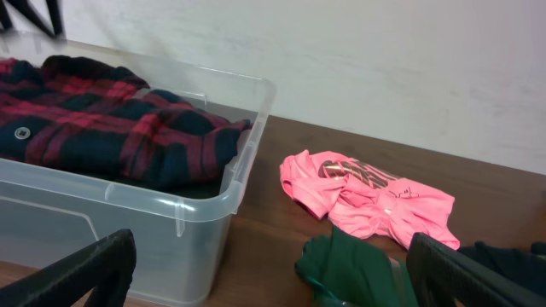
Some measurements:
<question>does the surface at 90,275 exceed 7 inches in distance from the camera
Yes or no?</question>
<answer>No</answer>
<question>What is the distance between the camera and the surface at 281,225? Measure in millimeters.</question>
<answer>Roughly 343 millimeters</answer>
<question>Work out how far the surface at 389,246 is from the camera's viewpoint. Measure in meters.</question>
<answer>Roughly 0.338 meters</answer>
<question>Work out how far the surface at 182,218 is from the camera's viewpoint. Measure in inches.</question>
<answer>Roughly 6.5 inches</answer>
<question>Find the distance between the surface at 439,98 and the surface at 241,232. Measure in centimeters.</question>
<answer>Roughly 49.4 centimeters</answer>
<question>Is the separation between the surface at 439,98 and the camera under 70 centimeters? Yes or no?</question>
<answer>Yes</answer>
